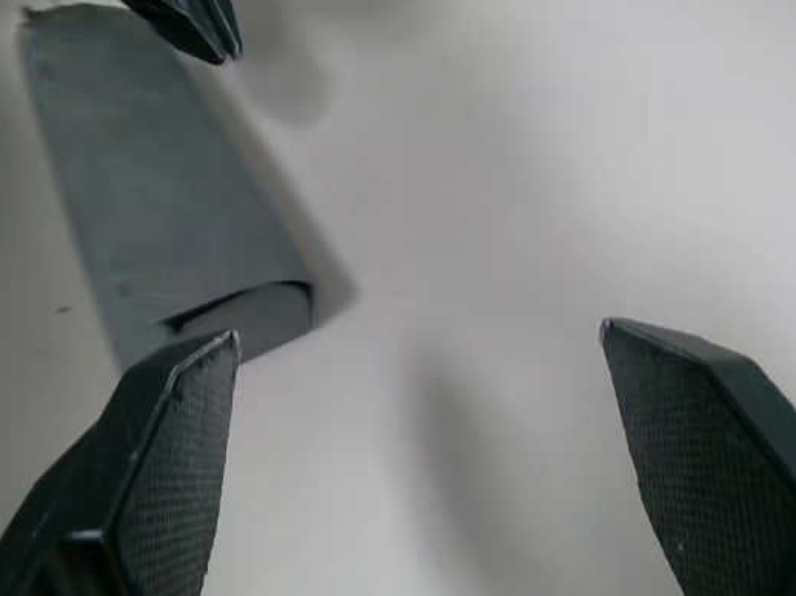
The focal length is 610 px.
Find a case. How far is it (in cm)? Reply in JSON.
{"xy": [160, 208], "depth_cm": 18.7}
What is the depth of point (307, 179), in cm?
23.5
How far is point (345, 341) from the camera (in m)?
0.194
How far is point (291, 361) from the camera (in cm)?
19.1
